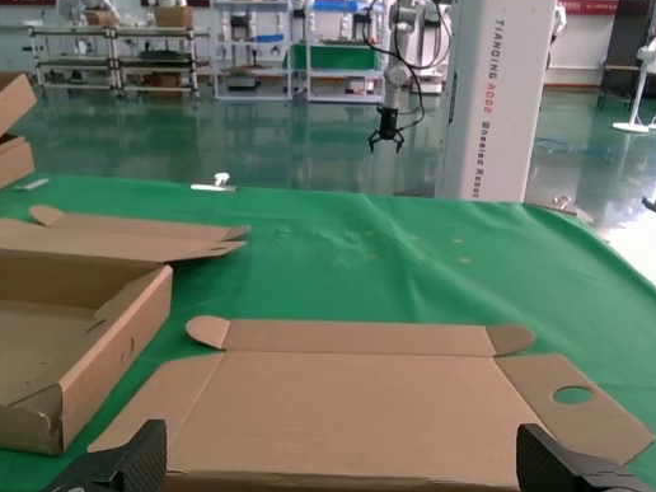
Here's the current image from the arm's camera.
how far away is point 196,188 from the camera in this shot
78.2 cm
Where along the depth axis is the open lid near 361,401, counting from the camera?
33.6 cm
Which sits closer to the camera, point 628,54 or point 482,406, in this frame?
point 482,406
